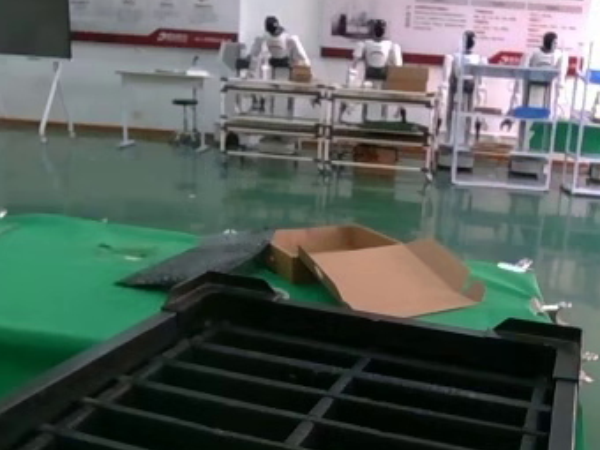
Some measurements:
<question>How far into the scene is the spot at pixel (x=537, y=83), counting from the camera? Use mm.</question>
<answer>6168 mm.</answer>
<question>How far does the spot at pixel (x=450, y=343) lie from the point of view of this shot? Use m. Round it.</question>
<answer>0.54 m.</answer>
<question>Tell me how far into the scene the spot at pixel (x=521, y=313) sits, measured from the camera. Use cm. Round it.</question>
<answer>109 cm.</answer>
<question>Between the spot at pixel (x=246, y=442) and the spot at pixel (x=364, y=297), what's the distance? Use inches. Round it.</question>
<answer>27 in.</answer>
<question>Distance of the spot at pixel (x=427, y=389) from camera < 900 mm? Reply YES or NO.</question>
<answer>YES.</answer>
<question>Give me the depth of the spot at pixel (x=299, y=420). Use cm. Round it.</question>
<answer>45 cm.</answer>
